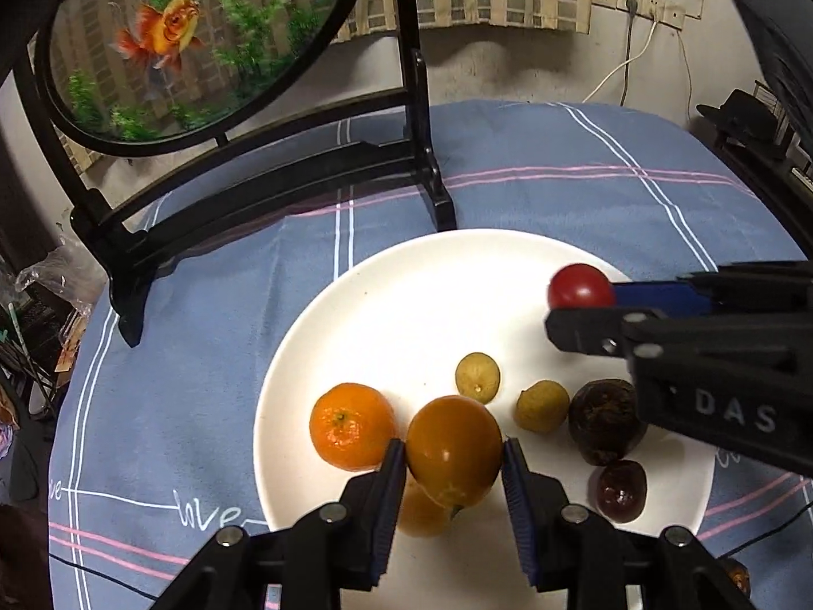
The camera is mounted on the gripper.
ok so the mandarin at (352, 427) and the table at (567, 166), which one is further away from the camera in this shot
table
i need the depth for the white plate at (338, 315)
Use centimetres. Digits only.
21.4
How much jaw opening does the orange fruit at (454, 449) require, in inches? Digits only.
1.3
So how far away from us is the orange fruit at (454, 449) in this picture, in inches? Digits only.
4.2
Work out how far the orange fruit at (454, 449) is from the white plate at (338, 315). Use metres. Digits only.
0.141
